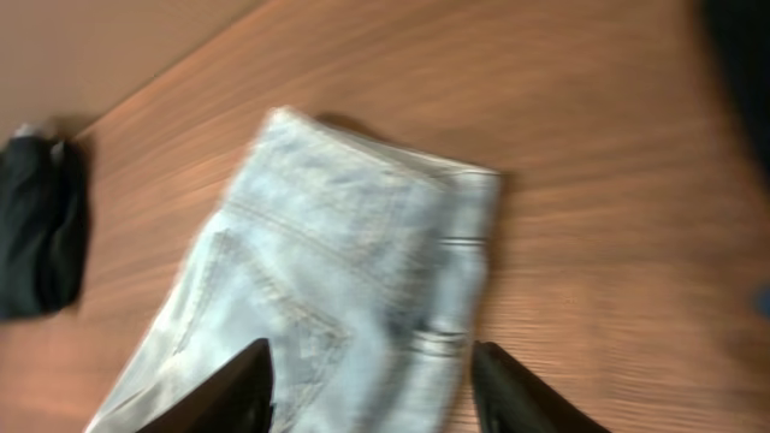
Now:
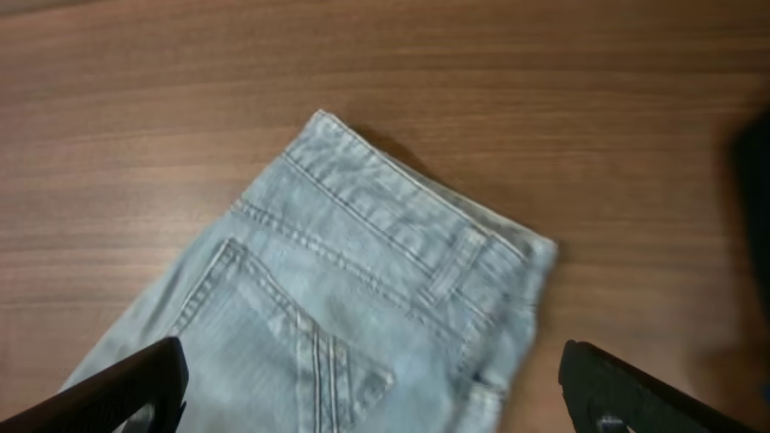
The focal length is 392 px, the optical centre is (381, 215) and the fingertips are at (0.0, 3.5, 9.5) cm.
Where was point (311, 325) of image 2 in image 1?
[278, 295]
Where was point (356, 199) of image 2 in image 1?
[300, 174]
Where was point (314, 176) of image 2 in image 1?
[270, 162]
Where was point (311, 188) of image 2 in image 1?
[269, 174]
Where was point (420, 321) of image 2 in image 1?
[360, 275]
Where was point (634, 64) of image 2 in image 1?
out of view
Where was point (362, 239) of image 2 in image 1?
[309, 209]
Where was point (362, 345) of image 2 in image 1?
[320, 307]
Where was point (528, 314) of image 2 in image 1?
[465, 249]
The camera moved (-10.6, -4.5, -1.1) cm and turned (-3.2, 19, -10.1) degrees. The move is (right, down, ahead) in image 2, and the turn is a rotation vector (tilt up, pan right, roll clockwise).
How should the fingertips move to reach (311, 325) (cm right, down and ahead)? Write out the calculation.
Match in image 1: (278, 295)
Lens distortion: small
Corrected for the turn = (278, 295) rotated by (3.2, -19, 10.1) degrees = (108, 249)
Parallax in x = 108 - 311 = -203 px
Pixels from centre = 108 - 381 = -273 px
Depth = (focal length * move right - pixels from centre * move ahead) / parallax = (392 * (-10.6) - (-273) * (-1.1)) / (-203) = (-4155.2 - 300.3) / (-203) = -4455.5 / (-203) = 21.9 cm
Right of the camera = (x - centre x) * depth / focal length = (311 - 381) * 21.9 / 392 = -3.9 cm
Down from the camera = (y - centre y) * depth / focal length = (325 - 215) * 21.9 / 392 = 6.1 cm
From the fingertips = (right, down, depth) - fingertips = (-3.9, 6.1, 21.9) - (0.0, 3.5, 9.5) = (-3.9, 2.6, 12.4) cm
Between the fingers? no
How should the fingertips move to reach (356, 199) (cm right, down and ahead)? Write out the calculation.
Match in image 1: (300, 174)
Lens distortion: small
Corrected for the turn = (300, 174) rotated by (3.2, -19, 10.1) degrees = (160, 116)
Parallax in x = 160 - 356 = -196 px
Pixels from centre = 160 - 381 = -221 px
Depth = (focal length * move right - pixels from centre * move ahead) / parallax = (392 * (-10.6) - (-221) * (-1.1)) / (-196) = (-4155.2 - 243.1) / (-196) = -4398.3 / (-196) = 22.4 cm
Right of the camera = (x - centre x) * depth / focal length = (356 - 381) * 22.4 / 392 = -1.4 cm
Down from the camera = (y - centre y) * depth / focal length = (199 - 215) * 22.4 / 392 = -0.9 cm
From the fingertips = (right, down, depth) - fingertips = (-1.4, -0.9, 22.4) - (0.0, 3.5, 9.5) = (-1.4, -4.4, 12.9) cm
Between the fingers? no
